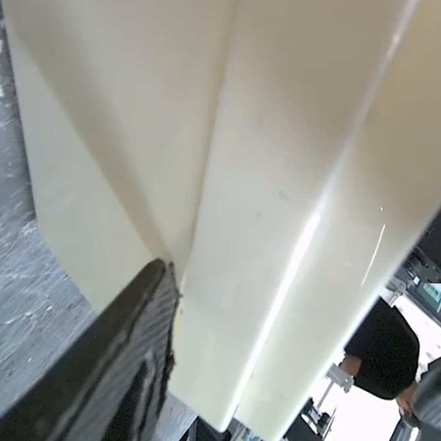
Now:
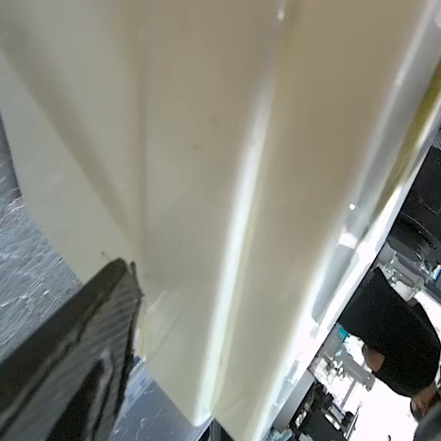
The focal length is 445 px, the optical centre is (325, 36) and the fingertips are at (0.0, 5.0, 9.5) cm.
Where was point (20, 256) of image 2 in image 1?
[29, 275]
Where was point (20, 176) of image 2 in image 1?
[37, 200]
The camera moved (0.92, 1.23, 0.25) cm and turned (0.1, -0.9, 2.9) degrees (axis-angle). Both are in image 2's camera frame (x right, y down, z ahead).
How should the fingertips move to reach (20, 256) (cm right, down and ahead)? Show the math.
Match in image 1: (29, 275)
Lens distortion: small
Corrected for the turn = (29, 275) rotated by (-0.1, 0.9, -2.9) degrees = (51, 288)
Disparity in y = 288 - 256 = 32 px
Pixels from centre = 288 - 36 = 252 px
Depth = (focal length · move down - pixels from centre · move ahead) / disparity = (445 · 1.23 - 252 · 0.25) / 32 = (547.35 - 63) / 32 = 484.35 / 32 = 15.1 cm
Right of the camera ≈ -10.4 cm
Down from the camera ≈ 7.0 cm
From the fingertips = (right, down, depth) - fingertips = (-10.4, 7.0, 15.1) - (0.0, 5.0, 9.5) = (-10.4, 2.0, 5.6) cm
Would closing now pinch that exact spot? no
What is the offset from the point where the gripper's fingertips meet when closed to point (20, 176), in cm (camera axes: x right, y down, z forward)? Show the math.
Match in image 1: (37, 200)
Lens distortion: small
Corrected for the turn = (37, 200) rotated by (-0.1, 0.9, -2.9) degrees = (55, 213)
Disparity in y = 213 - 176 = 37 px
Pixels from centre = 213 - 36 = 177 px
Depth = (focal length · move down - pixels from centre · move ahead) / disparity = (445 · 1.23 - 177 · 0.25) / 37 = (547.35 - 44.25) / 37 = 503.1 / 37 = 13.6 cm
Right of the camera ≈ -9.3 cm
Down from the camera ≈ 4.0 cm
From the fingertips = (right, down, depth) - fingertips = (-9.3, 4.0, 13.6) - (0.0, 5.0, 9.5) = (-9.3, -1.0, 4.1) cm
Would closing now pinch that exact spot? no
